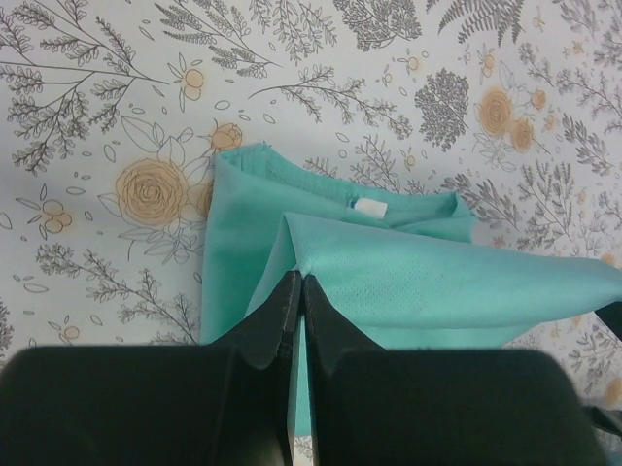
**Tell me how far into the scene the teal cloth at column 428, row 282 sits, measured from the camera.
Options: 6.5 inches | 11.7 inches**
6.5 inches

**i need the depth for the white neck label at column 367, row 208
Options: 10.8 inches | 4.6 inches | 7.1 inches**
10.8 inches

**How far do you reckon the surface at column 239, row 337 is from the teal cloth at column 428, row 282?
Options: 6.7 inches | 4.2 inches | 10.8 inches | 17.3 inches**
4.2 inches

**Which is further into the scene, the surface at column 390, row 299 or the surface at column 294, row 173?
Options: the surface at column 294, row 173 | the surface at column 390, row 299**
the surface at column 294, row 173

**Between the white neck label at column 367, row 208 and the surface at column 78, row 334, how far is it?
Options: 7.9 inches | 12.1 inches | 18.5 inches**
7.9 inches

